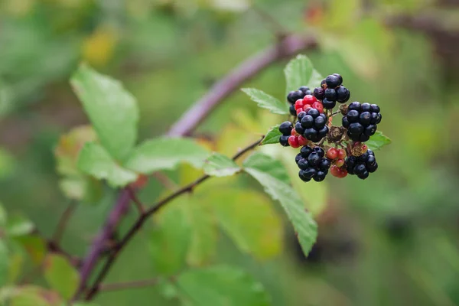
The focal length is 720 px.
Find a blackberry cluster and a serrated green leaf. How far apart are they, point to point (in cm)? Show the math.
Blackberry cluster: at (335, 135), depth ~ 28.9 cm
Serrated green leaf: at (284, 197), depth ~ 30.7 cm
Gap in the image plane ~ 3.2 cm
Depth gap = 30.7 - 28.9 = 1.8 cm
Total distance = sqrt(gap in the image plane**2 + depth gap**2) = sqrt(3.2**2 + 1.8**2) = 3.7 cm
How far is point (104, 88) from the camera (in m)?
0.36
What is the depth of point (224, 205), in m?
0.39
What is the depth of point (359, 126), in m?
0.28
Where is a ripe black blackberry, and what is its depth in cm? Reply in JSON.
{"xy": [361, 121], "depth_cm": 28.1}
